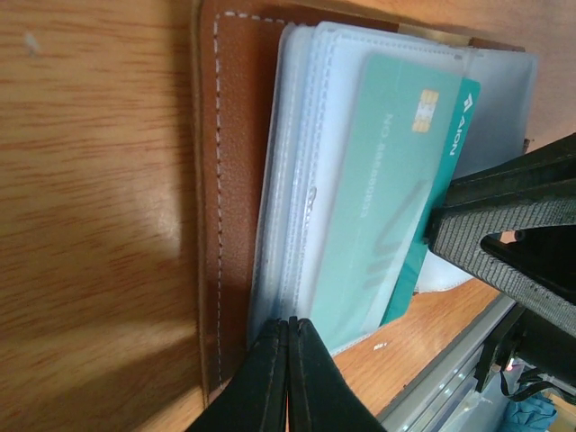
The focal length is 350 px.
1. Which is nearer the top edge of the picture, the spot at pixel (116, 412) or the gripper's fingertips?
the gripper's fingertips
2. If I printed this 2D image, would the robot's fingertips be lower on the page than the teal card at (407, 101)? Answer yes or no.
yes
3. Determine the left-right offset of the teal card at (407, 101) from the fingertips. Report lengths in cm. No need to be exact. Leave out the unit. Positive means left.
-3
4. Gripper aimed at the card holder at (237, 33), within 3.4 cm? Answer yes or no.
no
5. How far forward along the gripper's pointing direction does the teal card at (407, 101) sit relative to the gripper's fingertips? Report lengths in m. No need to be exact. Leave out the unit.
0.02
